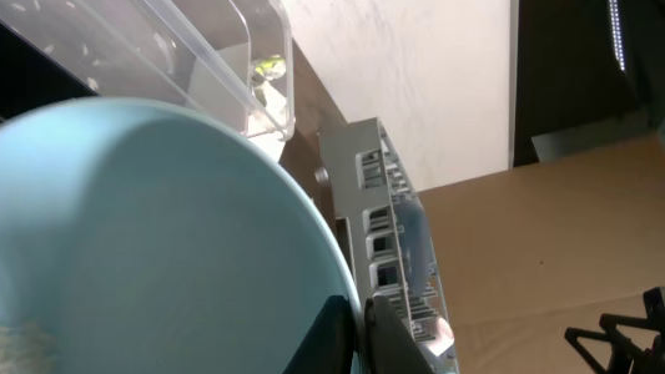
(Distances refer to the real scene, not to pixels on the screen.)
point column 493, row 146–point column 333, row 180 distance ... 622 millimeters.
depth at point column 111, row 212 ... 135 millimeters.
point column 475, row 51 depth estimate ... 732 millimeters.
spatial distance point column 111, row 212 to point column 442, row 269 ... 1118 millimeters.
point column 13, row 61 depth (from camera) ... 174 millimeters.
